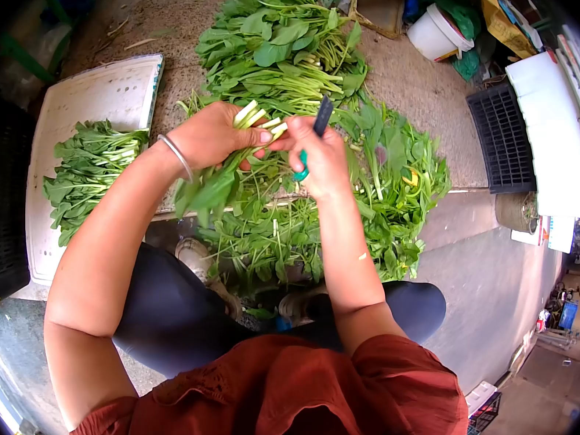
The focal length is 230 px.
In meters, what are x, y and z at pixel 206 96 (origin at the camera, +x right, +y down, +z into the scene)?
(-0.190, -0.278, 0.440)

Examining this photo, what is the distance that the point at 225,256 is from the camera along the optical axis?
1.902 feet

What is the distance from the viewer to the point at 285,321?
69.7 cm

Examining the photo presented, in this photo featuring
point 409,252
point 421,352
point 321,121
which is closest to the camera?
point 421,352

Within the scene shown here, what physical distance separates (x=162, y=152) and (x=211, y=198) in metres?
0.093

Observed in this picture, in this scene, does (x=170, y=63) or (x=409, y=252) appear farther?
(x=409, y=252)

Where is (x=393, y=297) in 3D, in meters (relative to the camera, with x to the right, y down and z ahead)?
(0.202, 0.154, 0.389)

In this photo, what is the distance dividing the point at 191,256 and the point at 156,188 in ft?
1.269

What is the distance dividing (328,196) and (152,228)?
1.633ft

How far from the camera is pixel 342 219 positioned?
289 millimetres

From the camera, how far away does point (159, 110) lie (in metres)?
0.416

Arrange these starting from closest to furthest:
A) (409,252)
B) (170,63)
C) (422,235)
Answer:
(170,63) → (409,252) → (422,235)

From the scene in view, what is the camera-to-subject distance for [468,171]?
66.7 cm

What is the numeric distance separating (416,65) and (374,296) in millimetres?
833

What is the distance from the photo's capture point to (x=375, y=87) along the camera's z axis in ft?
1.821

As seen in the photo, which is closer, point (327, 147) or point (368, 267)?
point (327, 147)

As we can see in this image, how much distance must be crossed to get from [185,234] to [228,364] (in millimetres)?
429

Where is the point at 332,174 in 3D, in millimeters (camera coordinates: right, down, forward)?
(50, -52, 263)

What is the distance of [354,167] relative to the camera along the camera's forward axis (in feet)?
1.663

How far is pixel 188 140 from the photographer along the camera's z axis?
0.581 ft

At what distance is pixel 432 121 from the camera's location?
0.615m

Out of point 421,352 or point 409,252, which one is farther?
point 409,252

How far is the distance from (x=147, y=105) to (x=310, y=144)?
0.389m
